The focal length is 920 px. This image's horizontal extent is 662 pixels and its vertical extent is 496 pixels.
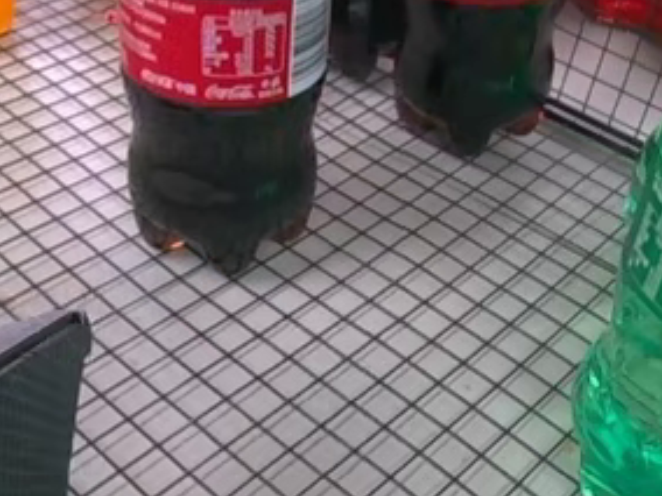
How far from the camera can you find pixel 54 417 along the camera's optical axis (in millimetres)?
89

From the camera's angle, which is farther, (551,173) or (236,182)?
(551,173)

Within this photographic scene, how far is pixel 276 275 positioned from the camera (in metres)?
0.313

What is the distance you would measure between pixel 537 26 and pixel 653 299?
166 mm

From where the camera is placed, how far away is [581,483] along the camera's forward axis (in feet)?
0.817

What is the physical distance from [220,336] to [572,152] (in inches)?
6.99

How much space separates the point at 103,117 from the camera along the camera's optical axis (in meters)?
0.377

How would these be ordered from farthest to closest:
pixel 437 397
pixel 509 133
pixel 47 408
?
pixel 509 133 → pixel 437 397 → pixel 47 408

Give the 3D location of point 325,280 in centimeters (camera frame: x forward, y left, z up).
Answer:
(31.3, 0.2, -1.1)

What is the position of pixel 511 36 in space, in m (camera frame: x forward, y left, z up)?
(0.338, -0.066, 0.077)

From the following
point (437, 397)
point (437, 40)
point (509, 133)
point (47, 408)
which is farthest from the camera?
point (509, 133)

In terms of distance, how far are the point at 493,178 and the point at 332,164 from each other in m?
0.063

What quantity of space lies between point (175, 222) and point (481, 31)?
0.422ft

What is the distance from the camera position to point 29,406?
0.270ft

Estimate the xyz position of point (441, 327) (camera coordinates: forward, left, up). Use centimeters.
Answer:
(30.1, -3.6, -2.6)

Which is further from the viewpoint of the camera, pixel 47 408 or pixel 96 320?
pixel 96 320

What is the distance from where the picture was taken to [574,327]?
12.09 inches

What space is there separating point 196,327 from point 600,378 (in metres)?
0.125

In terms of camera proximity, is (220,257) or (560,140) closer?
(220,257)

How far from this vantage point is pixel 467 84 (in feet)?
1.148

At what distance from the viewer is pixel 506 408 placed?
10.90 inches

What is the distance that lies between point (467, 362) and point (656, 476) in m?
0.075

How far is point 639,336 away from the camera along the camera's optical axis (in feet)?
0.692
